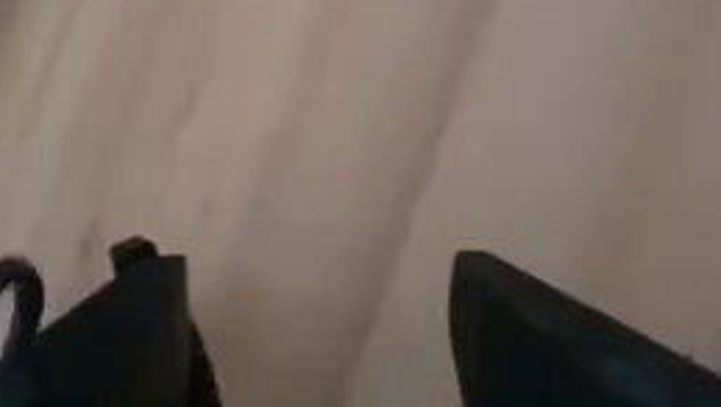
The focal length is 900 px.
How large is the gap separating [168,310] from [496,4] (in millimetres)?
79

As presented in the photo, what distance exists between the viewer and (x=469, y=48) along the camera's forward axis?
14.2 cm

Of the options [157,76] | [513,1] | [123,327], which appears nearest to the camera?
[123,327]

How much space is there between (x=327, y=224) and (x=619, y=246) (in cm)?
4.5

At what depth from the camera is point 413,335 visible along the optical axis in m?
0.139

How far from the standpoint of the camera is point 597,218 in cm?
12.9

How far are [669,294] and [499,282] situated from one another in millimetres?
36

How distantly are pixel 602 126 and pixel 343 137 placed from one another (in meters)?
0.041

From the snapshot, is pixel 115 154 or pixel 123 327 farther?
pixel 115 154

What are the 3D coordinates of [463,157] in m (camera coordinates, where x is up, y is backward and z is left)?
(0.007, -0.139, -0.015)

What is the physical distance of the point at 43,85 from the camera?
18.5 centimetres

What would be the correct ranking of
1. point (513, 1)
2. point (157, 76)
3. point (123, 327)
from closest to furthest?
1. point (123, 327)
2. point (513, 1)
3. point (157, 76)

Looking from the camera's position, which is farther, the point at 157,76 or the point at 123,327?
the point at 157,76

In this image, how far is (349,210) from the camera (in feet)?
0.480

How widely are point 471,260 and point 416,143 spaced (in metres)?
0.040

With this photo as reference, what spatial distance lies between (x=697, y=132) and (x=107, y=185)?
0.344ft

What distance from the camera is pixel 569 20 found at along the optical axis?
0.136m

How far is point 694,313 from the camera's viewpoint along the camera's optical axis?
0.399 feet

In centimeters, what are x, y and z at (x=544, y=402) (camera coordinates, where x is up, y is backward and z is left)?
(-1.8, -8.5, -1.6)

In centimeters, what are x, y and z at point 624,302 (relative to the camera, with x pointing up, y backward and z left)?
(-1.3, -12.6, -3.5)

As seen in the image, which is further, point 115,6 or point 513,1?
point 115,6

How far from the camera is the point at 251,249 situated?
0.503ft

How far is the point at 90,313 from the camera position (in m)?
0.085
